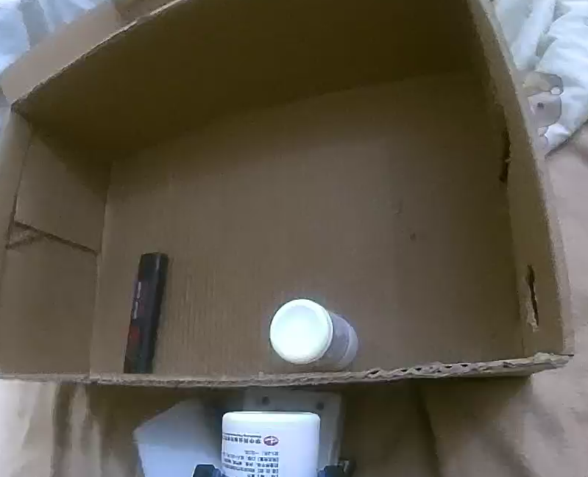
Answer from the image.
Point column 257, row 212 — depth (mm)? 266 mm
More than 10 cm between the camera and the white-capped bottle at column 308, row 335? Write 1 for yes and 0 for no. 1
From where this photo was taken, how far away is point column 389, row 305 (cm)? 21.3 cm
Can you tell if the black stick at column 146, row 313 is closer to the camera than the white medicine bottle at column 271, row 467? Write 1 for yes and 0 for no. 0
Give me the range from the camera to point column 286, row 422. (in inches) 4.0 in
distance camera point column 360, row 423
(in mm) 188 mm
